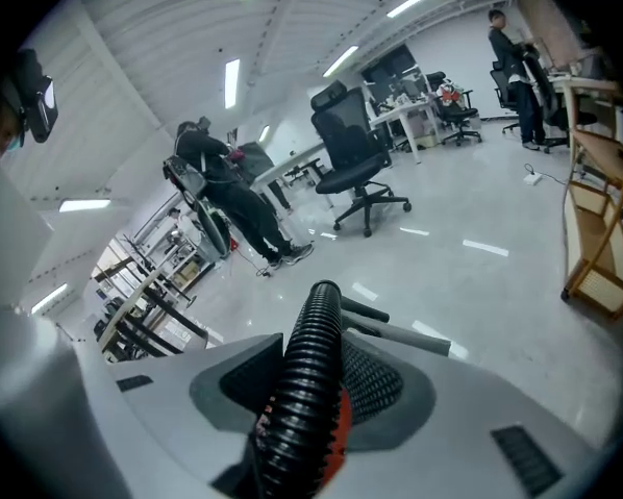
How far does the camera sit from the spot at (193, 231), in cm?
322.8 cm
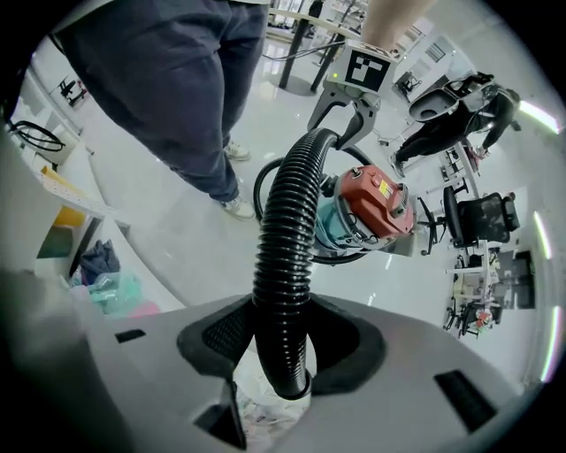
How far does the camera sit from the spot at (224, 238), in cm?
61.3 cm
